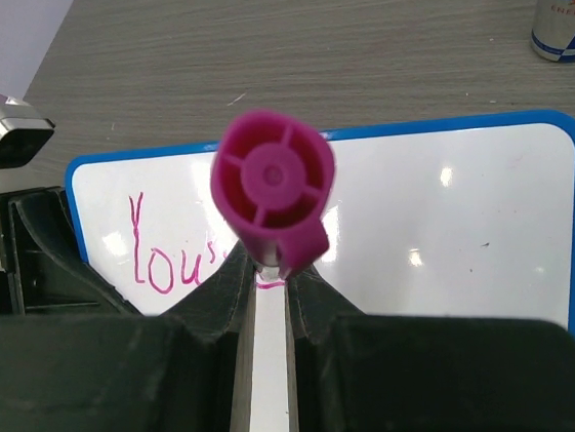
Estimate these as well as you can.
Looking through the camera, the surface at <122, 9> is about 59.6 centimeters away.
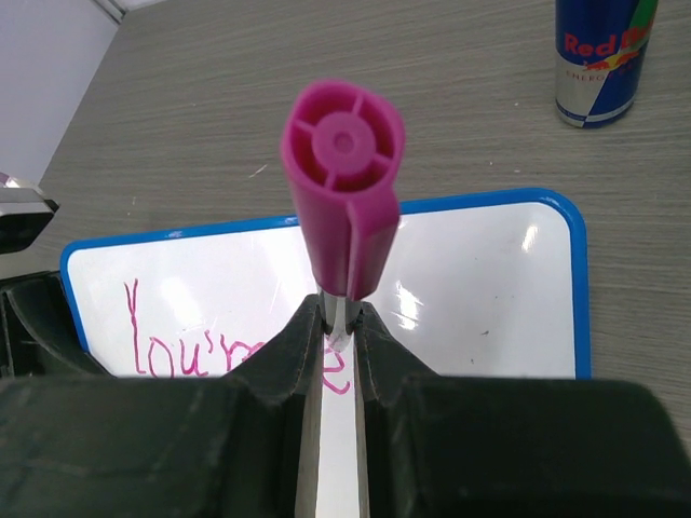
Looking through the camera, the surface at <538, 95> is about 33.9 centimeters away.
